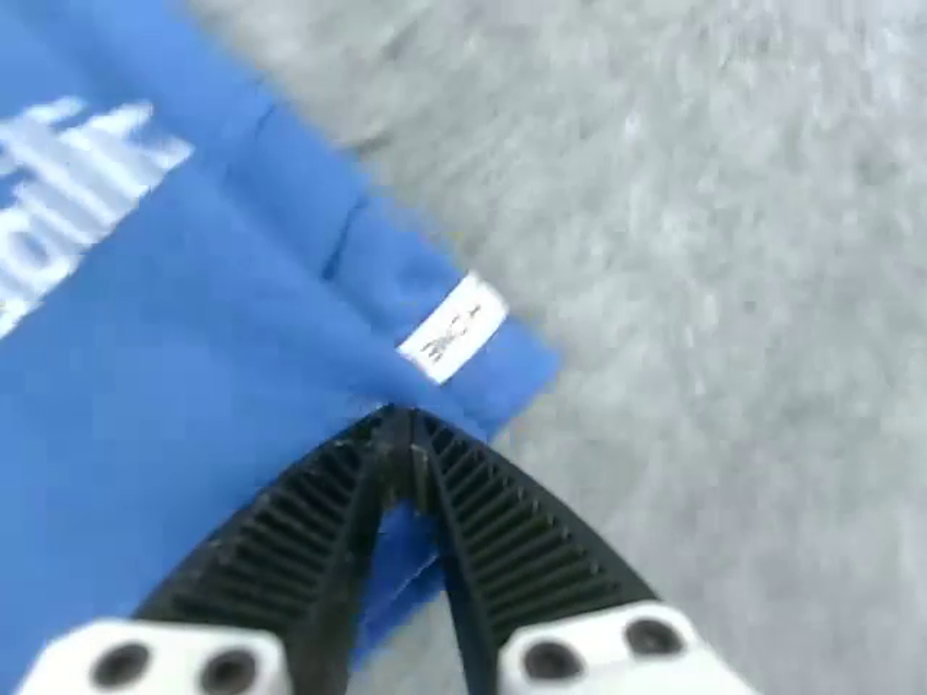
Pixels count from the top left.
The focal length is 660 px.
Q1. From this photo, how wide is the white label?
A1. 0.011 metres

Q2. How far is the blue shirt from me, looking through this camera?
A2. 0.120 metres

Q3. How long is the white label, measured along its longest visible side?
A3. 0.021 metres

